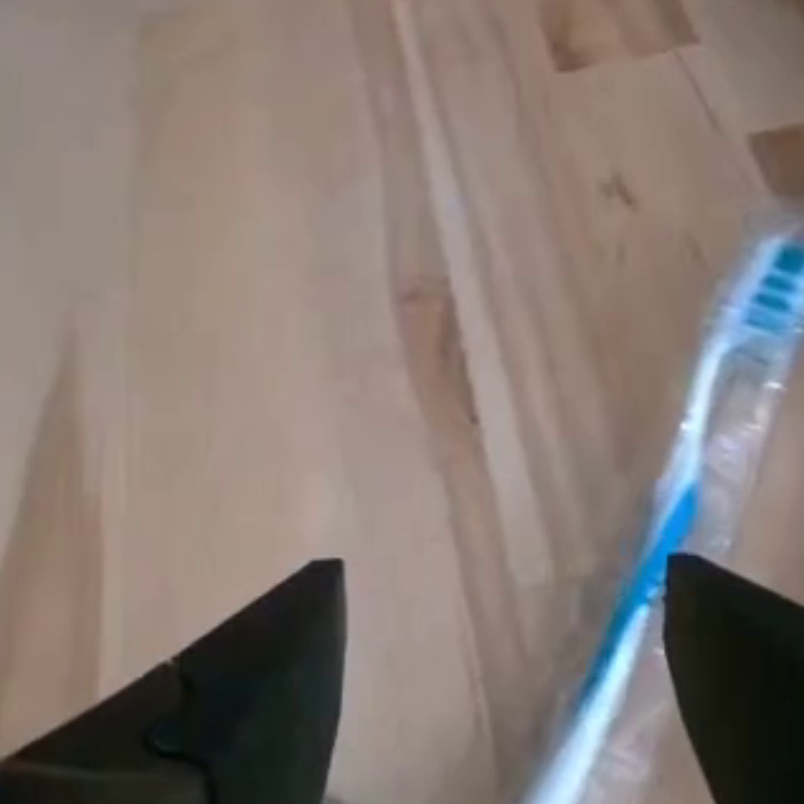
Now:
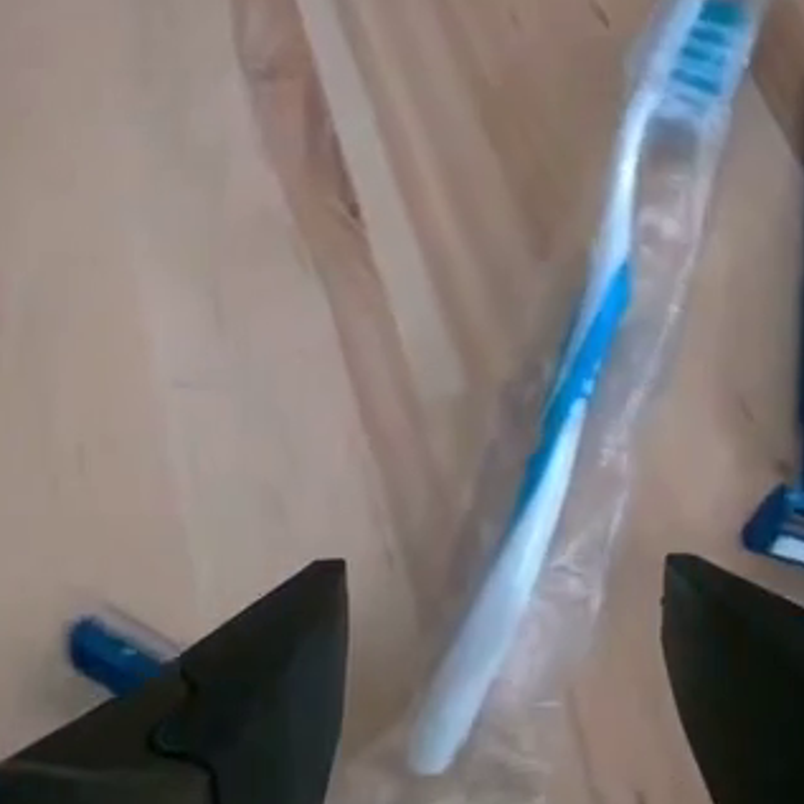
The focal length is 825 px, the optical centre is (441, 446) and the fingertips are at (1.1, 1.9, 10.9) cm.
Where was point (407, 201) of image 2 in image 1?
[516, 411]
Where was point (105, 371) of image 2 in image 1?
[271, 544]
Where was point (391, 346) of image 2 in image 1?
[495, 538]
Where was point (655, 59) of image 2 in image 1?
[731, 305]
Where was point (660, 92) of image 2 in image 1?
[734, 333]
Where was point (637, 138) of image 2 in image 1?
[712, 370]
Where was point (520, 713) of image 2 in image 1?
out of view
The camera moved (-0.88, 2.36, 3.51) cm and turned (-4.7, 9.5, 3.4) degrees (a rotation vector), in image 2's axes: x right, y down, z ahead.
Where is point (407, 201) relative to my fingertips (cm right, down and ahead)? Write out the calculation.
Match in image 1: (516, 411)
Lens distortion: small
Corrected for the turn = (516, 411) rotated by (4.7, -9.5, -3.4) degrees = (375, 342)
Disparity in y = 342 - 201 = 141 px
Pixels from centre = 342 - 446 = -104 px
Depth = (focal length * move down - pixels from centre * move ahead) / disparity = (825 * 2.36 - (-104) * 3.51) / 141 = (1947 - (-365.04)) / 141 = 2312.04 / 141 = 16.4 cm
Right of the camera = (x - centre x) * depth / focal length = (407 - 441) * 16.4 / 825 = -0.7 cm
Down from the camera = (y - centre y) * depth / focal length = (201 - 446) * 16.4 / 825 = -4.9 cm
Offset = (right, down, depth) - fingertips = (-0.7, -4.9, 16.4) - (1.1, 1.9, 10.9) = (-1.8, -6.8, 5.5) cm
If I closed now, would that point be between the fingertips? no
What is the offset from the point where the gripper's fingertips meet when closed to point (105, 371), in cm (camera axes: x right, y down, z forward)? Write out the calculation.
Match in image 1: (271, 544)
Lens distortion: small
Corrected for the turn = (271, 544) rotated by (4.7, -9.5, -3.4) degrees = (128, 493)
Disparity in y = 493 - 371 = 122 px
Pixels from centre = 493 - 446 = 47 px
Depth = (focal length * move down - pixels from centre * move ahead) / disparity = (825 * 2.36 - 47 * 3.51) / 122 = (1947 - 164.97) / 122 = 1782.03 / 122 = 14.6 cm
Right of the camera = (x - centre x) * depth / focal length = (105 - 441) * 14.6 / 825 = -5.9 cm
Down from the camera = (y - centre y) * depth / focal length = (371 - 446) * 14.6 / 825 = -1.3 cm
Offset = (right, down, depth) - fingertips = (-5.9, -1.3, 14.6) - (1.1, 1.9, 10.9) = (-7.0, -3.2, 3.7) cm
If I closed now, would that point be between the fingertips? no
